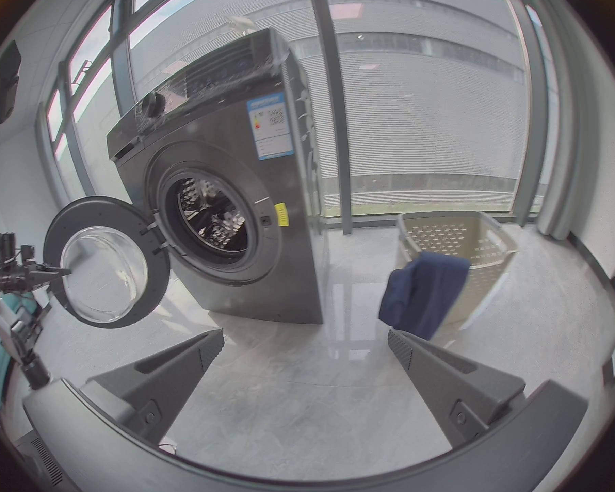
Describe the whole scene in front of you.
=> A dark grey front-loading washing machine stands with its round door open on a shiny, pale floor in front of tall windows. To its right is a beige basket with holes in its sides and a dark blue cloth hanging over its edge. My two open gripper jaws are in the foreground, and a large grey building is visible outside.
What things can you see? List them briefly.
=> Washing machine, laundry basket, dark blue cloth, gripper jaws, windows, curtain
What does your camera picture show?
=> It shows my open gripper facing a front-loading washing machine with its door open, beside a laundry basket with a dark blue cloth draped over it.
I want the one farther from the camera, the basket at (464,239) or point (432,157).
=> Measured from the camera, the farther of the basket at (464,239) and point (432,157) is point (432,157).
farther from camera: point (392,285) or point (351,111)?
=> From the camera's viewpoint, the farther of point (392,285) and point (351,111) is point (351,111).
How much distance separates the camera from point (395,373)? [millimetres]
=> Looking through the camera, point (395,373) is about 460 mm away.
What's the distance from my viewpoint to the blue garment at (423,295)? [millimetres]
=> The blue garment at (423,295) sits 388 mm from the camera.
